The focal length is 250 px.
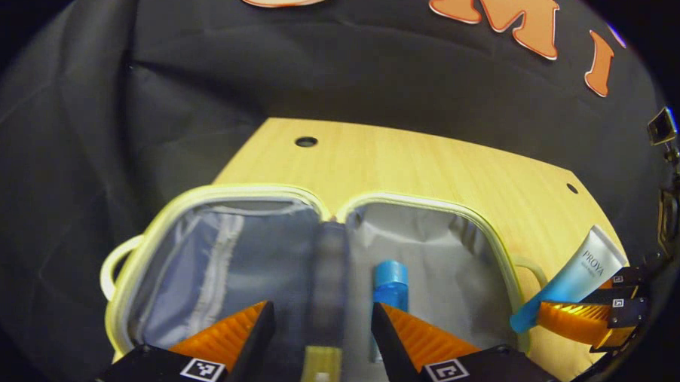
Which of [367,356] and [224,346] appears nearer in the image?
[224,346]

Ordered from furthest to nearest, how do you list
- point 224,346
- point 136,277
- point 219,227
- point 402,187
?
point 402,187
point 219,227
point 136,277
point 224,346

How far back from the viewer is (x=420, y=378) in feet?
0.190

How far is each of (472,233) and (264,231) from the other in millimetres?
317

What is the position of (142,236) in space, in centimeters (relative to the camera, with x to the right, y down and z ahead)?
(-26.5, 6.5, 24.0)

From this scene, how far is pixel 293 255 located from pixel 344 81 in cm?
51.5

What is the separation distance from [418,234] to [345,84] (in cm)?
46.7

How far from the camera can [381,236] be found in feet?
1.221

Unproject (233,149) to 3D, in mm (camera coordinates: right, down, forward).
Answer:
(-350, -160, 734)

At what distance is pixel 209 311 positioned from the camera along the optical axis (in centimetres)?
22.5

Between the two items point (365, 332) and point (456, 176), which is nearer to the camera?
point (365, 332)

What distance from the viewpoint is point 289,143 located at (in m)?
0.627

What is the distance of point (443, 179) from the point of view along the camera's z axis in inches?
21.22

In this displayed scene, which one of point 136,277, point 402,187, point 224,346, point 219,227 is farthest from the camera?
point 402,187

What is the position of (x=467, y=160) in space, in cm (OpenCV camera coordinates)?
(36.1, -10.1, 61.6)

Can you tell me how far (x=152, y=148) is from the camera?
625 millimetres

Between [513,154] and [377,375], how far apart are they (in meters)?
0.837

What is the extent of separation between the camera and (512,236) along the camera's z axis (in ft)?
1.316

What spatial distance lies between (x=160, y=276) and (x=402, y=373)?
1.027 feet

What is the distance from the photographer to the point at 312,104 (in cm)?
64.4

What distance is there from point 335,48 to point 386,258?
1.772ft

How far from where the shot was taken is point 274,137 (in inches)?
25.74

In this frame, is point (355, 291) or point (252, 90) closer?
point (355, 291)
